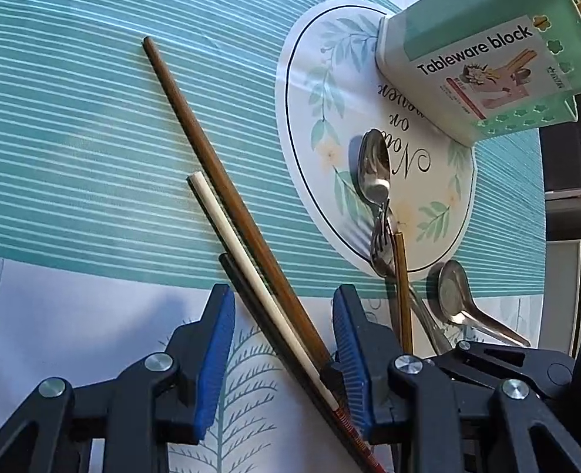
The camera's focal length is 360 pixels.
**Question:** Which object lies further away from the lens, the spot at 1,57 or the green-and-white tableware block at 488,59?
**Answer:** The farther one is the green-and-white tableware block at 488,59.

**Question:** How far is the spot at 160,303 from me, looking through this camera?
**Answer:** About 145 millimeters.

**Question:** Estimate how far the spot at 170,403 lies from the green-and-white tableware block at 488,59 in the physical scene.
**Answer:** They're about 225 millimeters apart.

**Question:** Work out how far the spot at 241,282 is from the spot at 160,303.
**Answer:** Around 39 millimeters.

**Question:** Q: distance between the spot at 318,383 and the spot at 1,57?
**Answer:** ~221 millimeters

**Question:** If I drew a straight line from the spot at 210,273 to the spot at 309,85, how long would it be?
**Answer:** Estimated: 116 millimeters.

**Question:** closest to cam between the spot at 210,273 and the spot at 309,85?
**Answer:** The spot at 210,273 is closer to the camera.

**Question:** What's the z-distance of the spot at 170,403 from the camera?
**Answer:** Somewhere near 73 millimeters.

